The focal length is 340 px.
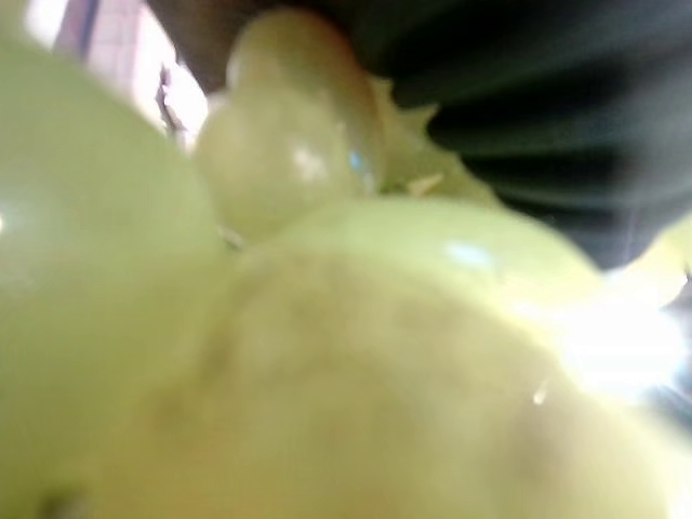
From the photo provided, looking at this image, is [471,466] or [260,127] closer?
[260,127]

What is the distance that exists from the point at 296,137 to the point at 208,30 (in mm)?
63

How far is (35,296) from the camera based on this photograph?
57 mm

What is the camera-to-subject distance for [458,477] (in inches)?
2.88

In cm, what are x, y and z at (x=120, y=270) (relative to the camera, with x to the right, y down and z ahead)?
(-3.0, -0.1, 4.5)

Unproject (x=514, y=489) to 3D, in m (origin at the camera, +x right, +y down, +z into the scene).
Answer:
(0.034, 0.044, 0.071)

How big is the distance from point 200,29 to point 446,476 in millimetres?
126

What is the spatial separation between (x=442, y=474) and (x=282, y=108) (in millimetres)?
78

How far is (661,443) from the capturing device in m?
0.07

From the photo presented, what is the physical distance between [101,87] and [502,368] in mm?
100

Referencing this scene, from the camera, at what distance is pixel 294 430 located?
8.0 cm

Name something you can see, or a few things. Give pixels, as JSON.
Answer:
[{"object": "fruit", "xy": [324, 358]}]

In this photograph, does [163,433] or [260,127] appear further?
[163,433]

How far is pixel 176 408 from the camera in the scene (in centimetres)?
7.9

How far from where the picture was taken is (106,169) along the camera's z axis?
0.05 meters

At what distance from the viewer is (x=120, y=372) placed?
0.229ft

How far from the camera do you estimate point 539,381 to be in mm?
47
